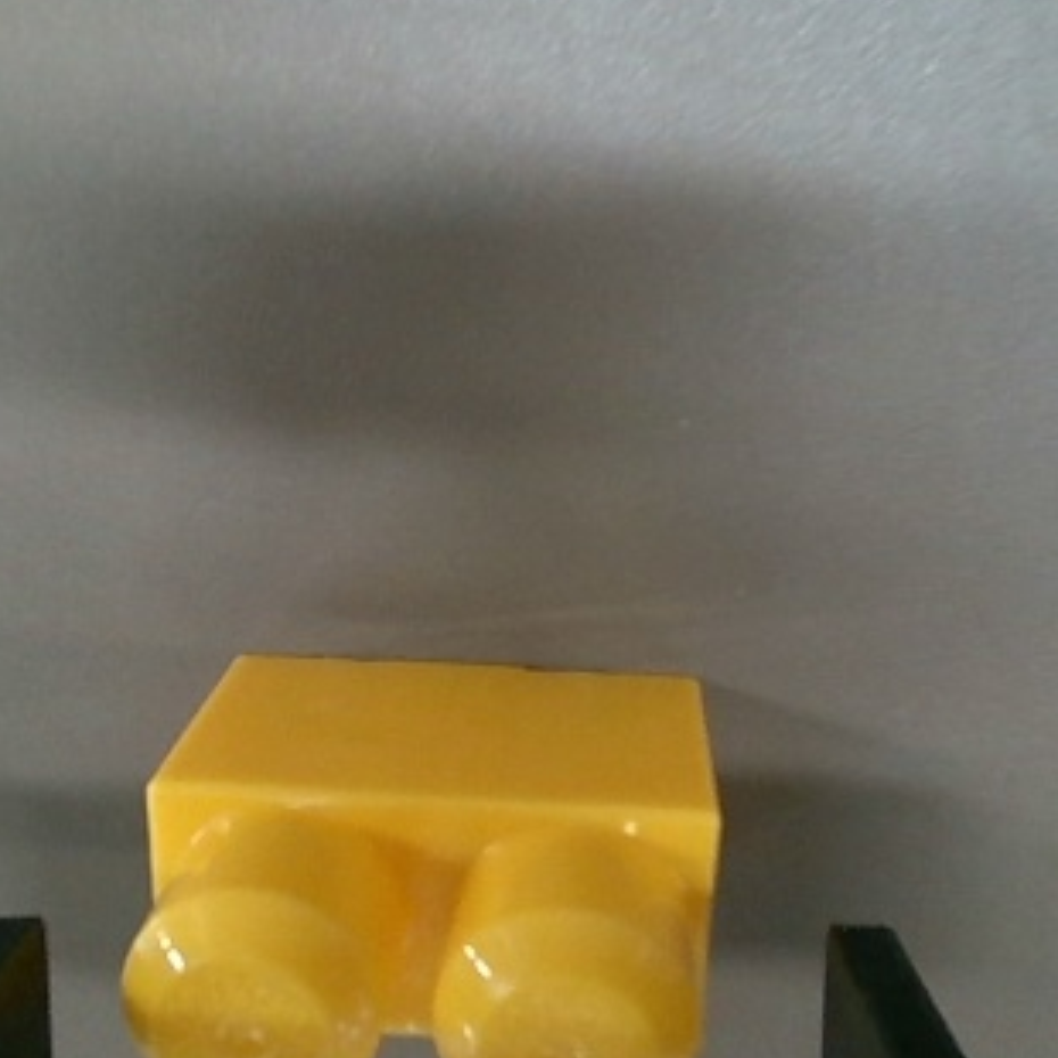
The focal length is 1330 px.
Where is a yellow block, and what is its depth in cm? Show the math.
Position in the image: (459, 851)
Edge pixels: (154, 876), (709, 912)
Apparent size = sqrt((709 - 154)^2 + (912 - 876)^2) = 556 px
Physical size: about 6.3 cm
Depth = focal length * physical size / apparent size = 1330 * 6.3 / 556 = 15.1 cm
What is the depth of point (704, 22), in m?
0.16
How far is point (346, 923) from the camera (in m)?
0.14
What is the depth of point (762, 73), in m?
0.16
